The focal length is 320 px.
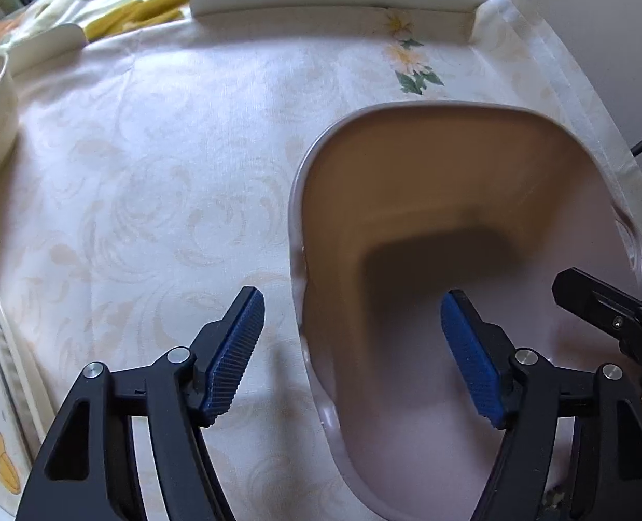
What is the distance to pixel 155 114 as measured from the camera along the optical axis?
0.154 meters

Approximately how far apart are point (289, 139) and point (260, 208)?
1.68 inches

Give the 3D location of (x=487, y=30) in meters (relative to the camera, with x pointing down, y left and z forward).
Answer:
(-0.179, -0.129, 0.175)

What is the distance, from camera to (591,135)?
130 millimetres

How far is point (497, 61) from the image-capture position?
0.589ft

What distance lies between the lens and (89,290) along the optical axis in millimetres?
126

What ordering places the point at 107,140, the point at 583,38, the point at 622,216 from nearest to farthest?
the point at 622,216
the point at 107,140
the point at 583,38

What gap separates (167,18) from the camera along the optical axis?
399 millimetres

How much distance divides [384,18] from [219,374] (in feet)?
0.831

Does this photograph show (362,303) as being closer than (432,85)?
Yes

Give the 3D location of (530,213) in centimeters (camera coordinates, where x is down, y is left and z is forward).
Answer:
(-2.1, -10.5, 13.3)

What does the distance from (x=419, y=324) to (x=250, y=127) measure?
0.431ft

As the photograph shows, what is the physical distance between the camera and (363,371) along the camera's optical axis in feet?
0.410

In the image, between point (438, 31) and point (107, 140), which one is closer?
point (107, 140)

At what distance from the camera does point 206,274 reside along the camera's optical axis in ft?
0.445

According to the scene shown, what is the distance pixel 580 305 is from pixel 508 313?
1.56 inches

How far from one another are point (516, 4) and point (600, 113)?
0.365ft

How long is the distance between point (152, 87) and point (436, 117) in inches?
6.71

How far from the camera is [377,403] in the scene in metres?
0.122

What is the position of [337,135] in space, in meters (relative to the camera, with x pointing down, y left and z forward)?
(-0.039, -0.005, 0.093)

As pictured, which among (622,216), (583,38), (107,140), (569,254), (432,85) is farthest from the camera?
(583,38)

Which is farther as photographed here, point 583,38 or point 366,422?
point 583,38

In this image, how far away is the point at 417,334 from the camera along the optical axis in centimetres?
13.3
